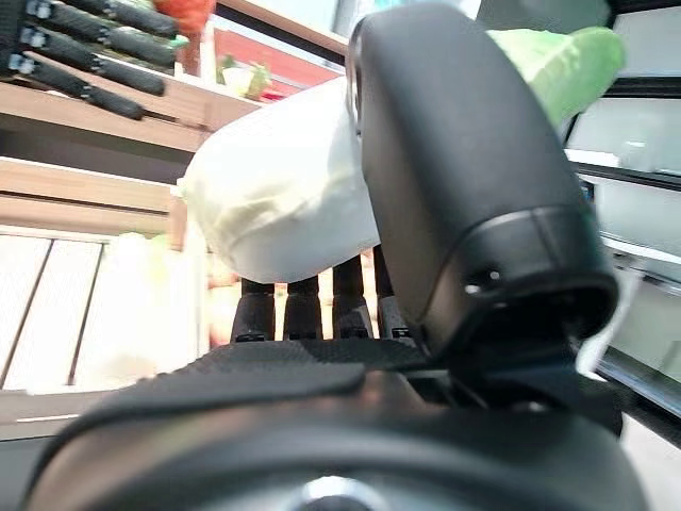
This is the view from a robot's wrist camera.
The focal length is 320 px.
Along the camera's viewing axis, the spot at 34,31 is 21.9 cm out.
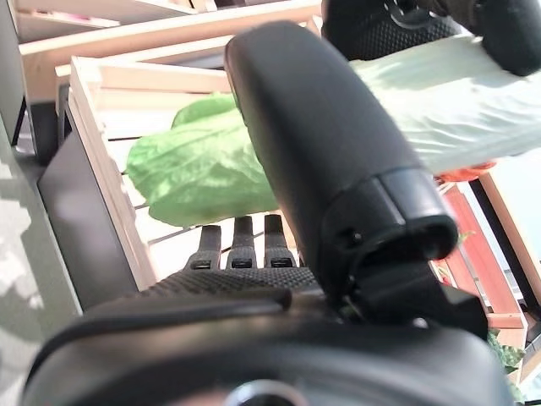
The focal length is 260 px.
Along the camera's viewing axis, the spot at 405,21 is 19.2 cm out.
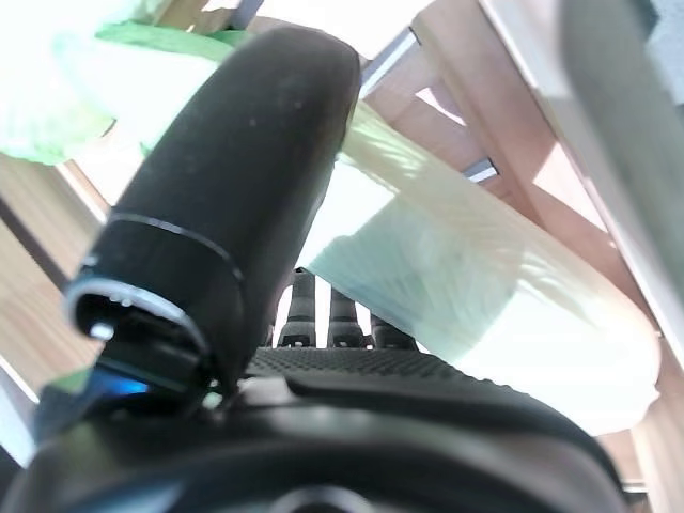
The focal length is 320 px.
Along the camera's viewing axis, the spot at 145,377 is 4.9 cm out.
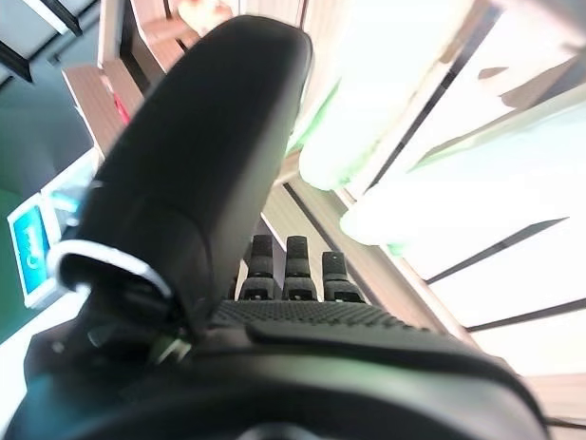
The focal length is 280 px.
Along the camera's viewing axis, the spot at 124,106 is 54.8 cm out.
